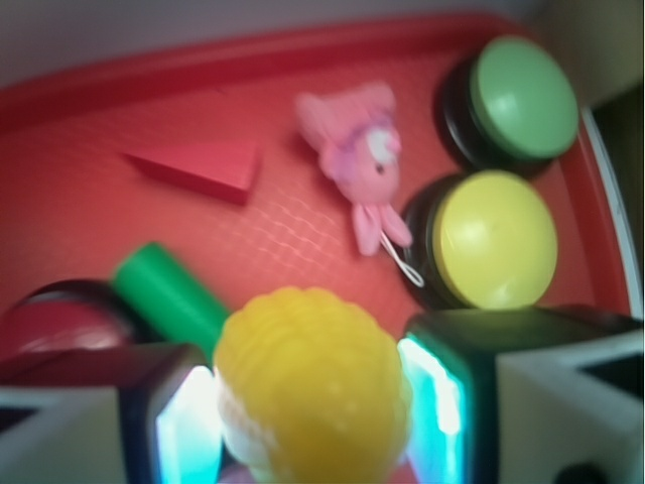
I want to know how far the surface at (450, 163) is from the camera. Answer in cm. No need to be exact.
20 cm
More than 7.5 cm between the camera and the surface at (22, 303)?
yes
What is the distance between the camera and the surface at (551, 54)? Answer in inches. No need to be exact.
8 in
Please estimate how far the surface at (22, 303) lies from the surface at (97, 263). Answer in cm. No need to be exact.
4 cm
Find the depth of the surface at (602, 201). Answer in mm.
206 mm
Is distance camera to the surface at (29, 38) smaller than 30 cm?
yes
